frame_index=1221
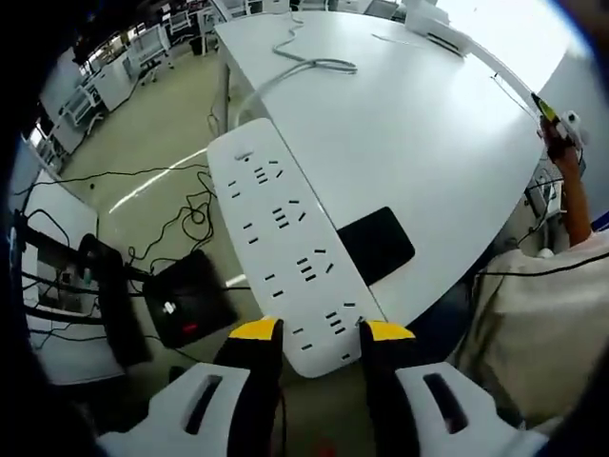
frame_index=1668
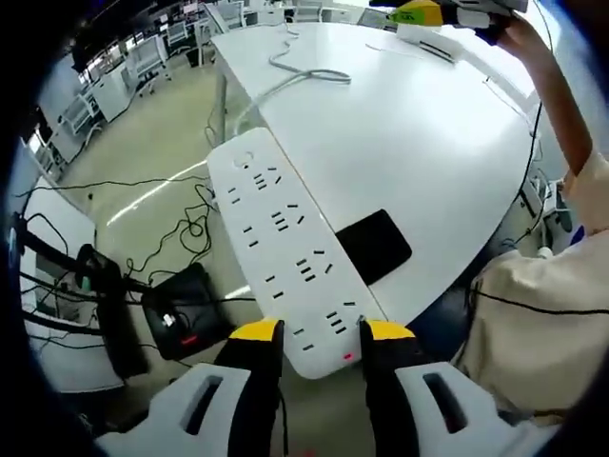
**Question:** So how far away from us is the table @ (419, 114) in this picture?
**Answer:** Somewhere near 25.8 centimetres.

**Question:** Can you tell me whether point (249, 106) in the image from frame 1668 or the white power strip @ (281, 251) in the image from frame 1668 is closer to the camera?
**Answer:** the white power strip @ (281, 251) in the image from frame 1668

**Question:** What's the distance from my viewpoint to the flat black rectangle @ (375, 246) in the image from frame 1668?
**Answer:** About 16.0 centimetres.

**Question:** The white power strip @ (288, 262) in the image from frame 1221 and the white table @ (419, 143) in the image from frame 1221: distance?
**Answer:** Just about 20.2 centimetres.

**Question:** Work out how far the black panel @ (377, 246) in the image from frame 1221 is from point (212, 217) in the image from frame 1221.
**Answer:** 97.7 centimetres

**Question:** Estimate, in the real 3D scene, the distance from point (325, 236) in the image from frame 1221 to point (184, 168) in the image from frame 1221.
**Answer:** It comes to 128.5 centimetres.

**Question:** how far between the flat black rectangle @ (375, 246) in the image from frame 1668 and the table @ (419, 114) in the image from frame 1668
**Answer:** About 25.2 centimetres apart.

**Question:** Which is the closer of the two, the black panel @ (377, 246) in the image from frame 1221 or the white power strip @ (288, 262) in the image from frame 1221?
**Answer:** The nearer one is the white power strip.

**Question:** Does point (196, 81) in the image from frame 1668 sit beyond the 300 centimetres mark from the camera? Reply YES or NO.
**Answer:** NO

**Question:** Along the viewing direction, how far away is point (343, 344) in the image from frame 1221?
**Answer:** The depth is 11.7 centimetres.

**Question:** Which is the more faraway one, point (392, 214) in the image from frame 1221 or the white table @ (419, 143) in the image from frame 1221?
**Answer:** The more distant is the white table @ (419, 143) in the image from frame 1221.

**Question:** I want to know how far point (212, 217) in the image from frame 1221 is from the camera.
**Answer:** Looks like 93.0 centimetres.

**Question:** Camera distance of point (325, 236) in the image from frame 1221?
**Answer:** Maybe 14.1 centimetres.

